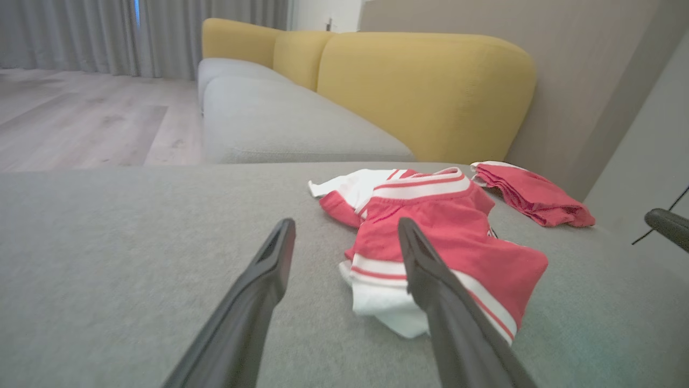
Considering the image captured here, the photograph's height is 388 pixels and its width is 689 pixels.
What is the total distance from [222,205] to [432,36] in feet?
2.997

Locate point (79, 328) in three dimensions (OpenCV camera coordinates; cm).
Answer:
(-15.8, 7.4, 14.8)

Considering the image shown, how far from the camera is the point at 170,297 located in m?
0.177

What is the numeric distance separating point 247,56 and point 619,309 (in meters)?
2.901

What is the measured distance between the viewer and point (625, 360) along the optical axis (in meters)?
0.217

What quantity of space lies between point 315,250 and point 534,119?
921 mm

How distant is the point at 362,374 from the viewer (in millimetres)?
163

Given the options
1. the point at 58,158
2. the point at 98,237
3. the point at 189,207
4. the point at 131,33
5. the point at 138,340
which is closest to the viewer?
the point at 138,340

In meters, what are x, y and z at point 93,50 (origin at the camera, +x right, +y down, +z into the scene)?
(-2.601, -1.615, 2.563)

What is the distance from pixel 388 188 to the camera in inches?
8.89

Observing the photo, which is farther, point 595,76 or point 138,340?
point 595,76

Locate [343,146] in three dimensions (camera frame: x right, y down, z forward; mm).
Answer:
(-2, -152, 677)

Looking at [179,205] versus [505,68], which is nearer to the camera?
[179,205]

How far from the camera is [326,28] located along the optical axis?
85.94 inches

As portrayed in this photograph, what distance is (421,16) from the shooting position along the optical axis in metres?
1.253

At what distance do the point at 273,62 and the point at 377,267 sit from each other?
281.7 cm

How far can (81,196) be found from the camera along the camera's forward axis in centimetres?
25.4

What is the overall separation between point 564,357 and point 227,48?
2930mm

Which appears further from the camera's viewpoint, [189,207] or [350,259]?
[189,207]

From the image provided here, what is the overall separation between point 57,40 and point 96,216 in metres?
3.828

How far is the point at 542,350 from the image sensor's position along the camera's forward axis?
207 mm

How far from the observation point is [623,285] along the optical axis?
1.021 feet

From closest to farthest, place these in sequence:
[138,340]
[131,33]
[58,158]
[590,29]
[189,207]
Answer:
[138,340] < [189,207] < [590,29] < [58,158] < [131,33]
